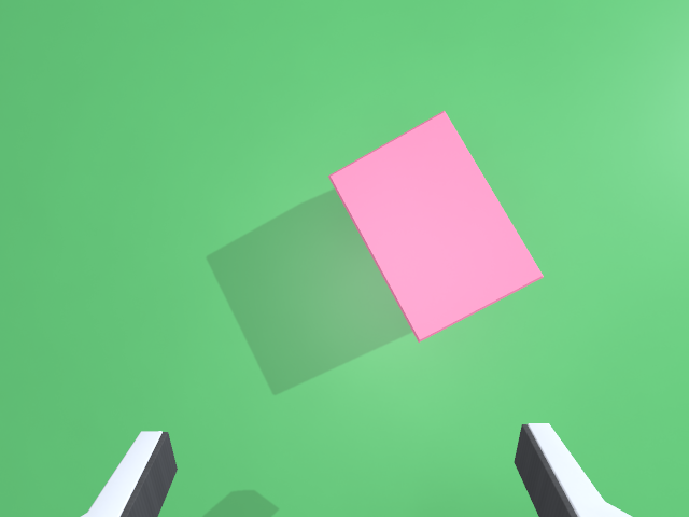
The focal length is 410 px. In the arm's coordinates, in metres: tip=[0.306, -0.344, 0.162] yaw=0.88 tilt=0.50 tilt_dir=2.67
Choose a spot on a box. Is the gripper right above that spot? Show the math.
Box: pixel (434, 226)
Going straight down, the gripper lands at: (361, 391)
Error right in the picture: about 0.031 m
Error up in the picture: about 0.069 m
Picture right, in the arm's axes = (cos(yaw), sin(yaw)) = (cos(0.88), sin(0.88)) = (0.637, 0.771)
Picture up, in the arm's axes = (-sin(yaw), cos(yaw)) = (-0.771, 0.637)
Move = error right * picture right + error up * picture up = 0.031 * (0.637, 0.771) + 0.069 * (-0.771, 0.637) = (-0.033, 0.068) m
New position = tip + move = (0.306, -0.344) + (-0.033, 0.068) = (0.273, -0.276) m
Length of the move = sqrt((-0.033)^2 + 0.068^2) = 0.076 m
Lined up (within 0.02 m)? 0.076 >= 0.02, so no
